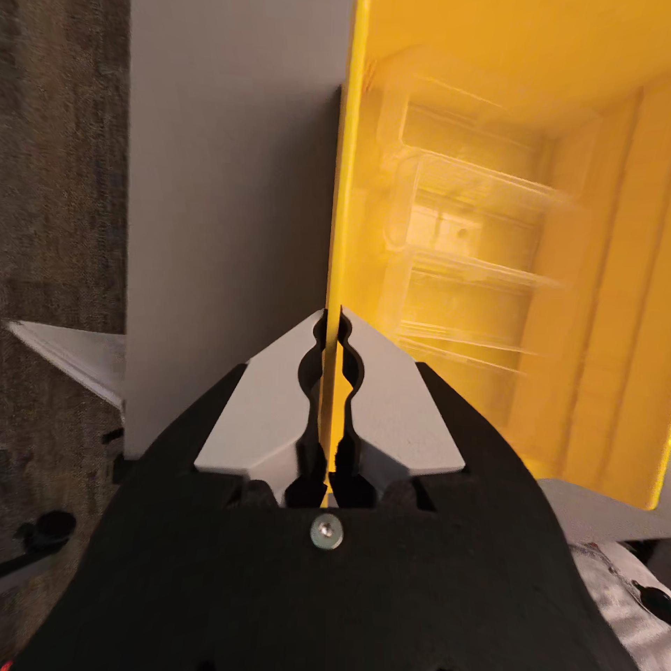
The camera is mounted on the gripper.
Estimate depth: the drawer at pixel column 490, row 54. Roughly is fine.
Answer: ~172 mm
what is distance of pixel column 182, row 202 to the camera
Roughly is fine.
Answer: ~191 mm
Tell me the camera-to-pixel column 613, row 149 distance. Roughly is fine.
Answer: ~197 mm
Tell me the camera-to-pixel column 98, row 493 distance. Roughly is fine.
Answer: ~912 mm
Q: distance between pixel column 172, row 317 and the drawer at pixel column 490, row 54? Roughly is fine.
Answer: ~265 mm
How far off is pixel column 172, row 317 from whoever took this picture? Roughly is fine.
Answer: ~200 mm
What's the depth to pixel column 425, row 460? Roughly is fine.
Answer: ~66 mm
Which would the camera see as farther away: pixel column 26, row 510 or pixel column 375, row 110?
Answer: pixel column 26, row 510
